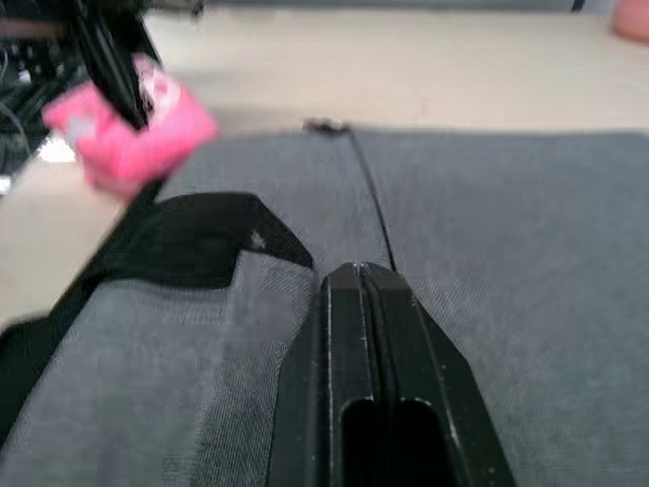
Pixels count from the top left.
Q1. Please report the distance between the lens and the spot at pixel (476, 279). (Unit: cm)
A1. 11.3 centimetres.

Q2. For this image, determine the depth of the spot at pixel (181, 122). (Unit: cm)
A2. 20.6 centimetres.

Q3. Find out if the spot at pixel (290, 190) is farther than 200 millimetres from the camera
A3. No.

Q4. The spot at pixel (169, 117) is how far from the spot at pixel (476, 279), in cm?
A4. 17.1 centimetres.

